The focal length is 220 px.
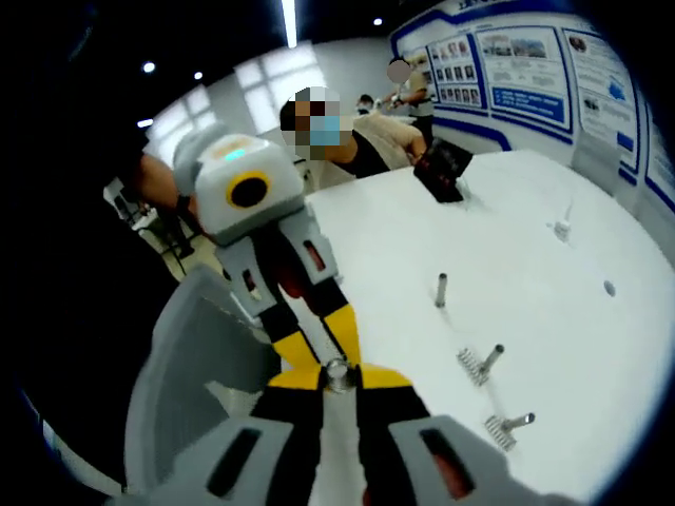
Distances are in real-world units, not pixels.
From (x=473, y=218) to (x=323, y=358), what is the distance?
0.40 m

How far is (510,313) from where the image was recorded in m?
0.24

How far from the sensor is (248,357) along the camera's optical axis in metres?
0.30

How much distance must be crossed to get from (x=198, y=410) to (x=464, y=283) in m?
0.42

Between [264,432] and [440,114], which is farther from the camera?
[440,114]

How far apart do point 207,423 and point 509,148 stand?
3.08 m

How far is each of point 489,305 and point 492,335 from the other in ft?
0.17

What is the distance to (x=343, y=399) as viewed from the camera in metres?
0.23

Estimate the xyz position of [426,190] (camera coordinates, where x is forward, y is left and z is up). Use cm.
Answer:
(54.6, -23.1, 19.2)

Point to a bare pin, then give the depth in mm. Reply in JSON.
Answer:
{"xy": [442, 288], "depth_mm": 261}

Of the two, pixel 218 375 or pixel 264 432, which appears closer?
pixel 264 432

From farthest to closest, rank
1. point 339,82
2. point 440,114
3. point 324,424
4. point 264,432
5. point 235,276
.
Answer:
1. point 339,82
2. point 440,114
3. point 324,424
4. point 235,276
5. point 264,432

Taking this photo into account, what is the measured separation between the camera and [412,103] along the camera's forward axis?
188.6cm

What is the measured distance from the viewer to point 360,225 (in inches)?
19.50

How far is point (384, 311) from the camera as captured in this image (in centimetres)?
31.0

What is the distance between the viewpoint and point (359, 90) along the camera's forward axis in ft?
10.75

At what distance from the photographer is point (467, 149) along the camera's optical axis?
2590mm

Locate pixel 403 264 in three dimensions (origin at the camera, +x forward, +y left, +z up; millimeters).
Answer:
(371, -107, -5)
